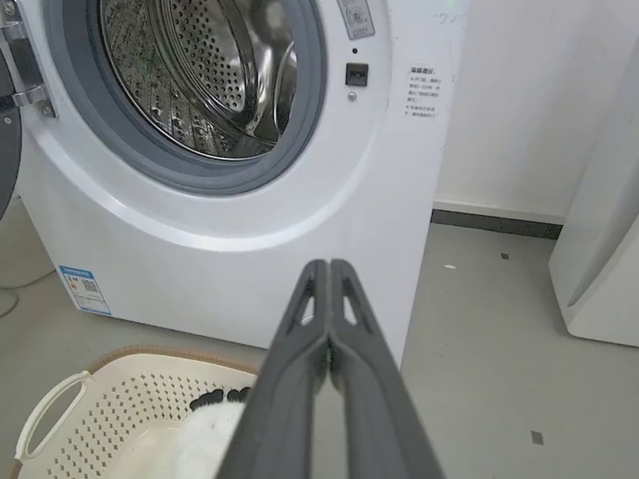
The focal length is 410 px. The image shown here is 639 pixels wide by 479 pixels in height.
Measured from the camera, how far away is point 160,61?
707 mm

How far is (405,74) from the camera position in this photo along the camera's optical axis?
15.09 inches

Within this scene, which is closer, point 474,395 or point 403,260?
point 403,260

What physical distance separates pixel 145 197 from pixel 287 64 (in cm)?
38.0

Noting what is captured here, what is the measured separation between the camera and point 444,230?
1.035 metres

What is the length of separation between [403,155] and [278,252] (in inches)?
8.55

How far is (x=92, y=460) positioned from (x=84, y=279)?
30.9cm

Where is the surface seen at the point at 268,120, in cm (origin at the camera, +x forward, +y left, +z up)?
(87.2, 10.7, 25.3)

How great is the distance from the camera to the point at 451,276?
892 mm

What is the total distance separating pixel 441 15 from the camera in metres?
0.349

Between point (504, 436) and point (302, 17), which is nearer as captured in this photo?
point (302, 17)

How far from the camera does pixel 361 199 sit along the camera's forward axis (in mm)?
474

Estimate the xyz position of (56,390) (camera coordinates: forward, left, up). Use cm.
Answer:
(46.7, 30.7, -17.7)

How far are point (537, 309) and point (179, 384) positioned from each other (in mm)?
684

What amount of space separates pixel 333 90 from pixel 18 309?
31.27 inches

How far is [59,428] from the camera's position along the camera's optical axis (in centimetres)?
46.7

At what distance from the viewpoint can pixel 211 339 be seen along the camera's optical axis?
2.387 feet

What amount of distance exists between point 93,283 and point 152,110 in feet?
1.029

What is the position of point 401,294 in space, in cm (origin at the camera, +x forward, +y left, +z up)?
(54.5, -11.1, -7.5)

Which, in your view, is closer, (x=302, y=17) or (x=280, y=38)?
(x=302, y=17)

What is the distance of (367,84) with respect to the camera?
41.5 cm

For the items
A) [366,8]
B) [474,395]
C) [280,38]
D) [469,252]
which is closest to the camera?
[366,8]

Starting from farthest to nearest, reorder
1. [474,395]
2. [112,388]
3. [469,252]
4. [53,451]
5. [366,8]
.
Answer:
[469,252]
[474,395]
[112,388]
[53,451]
[366,8]
